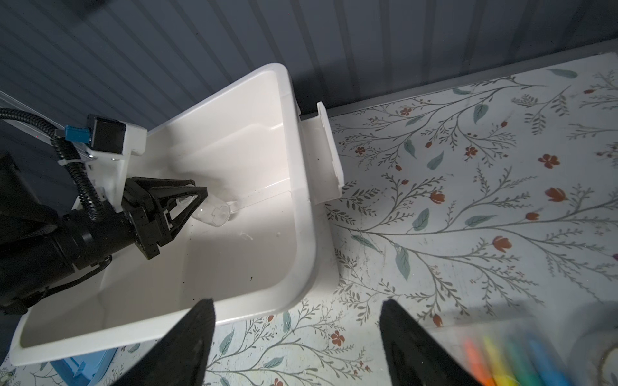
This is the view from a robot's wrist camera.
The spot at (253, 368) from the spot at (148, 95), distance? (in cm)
About 53.6 centimeters.
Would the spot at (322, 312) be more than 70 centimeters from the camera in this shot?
nope
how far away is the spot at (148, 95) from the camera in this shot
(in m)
About 0.483 meters.
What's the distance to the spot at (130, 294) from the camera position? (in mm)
Its depth is about 305 millimeters.
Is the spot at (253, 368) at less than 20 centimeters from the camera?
nope
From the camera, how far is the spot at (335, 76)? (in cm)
It's about 38.8 centimeters away.
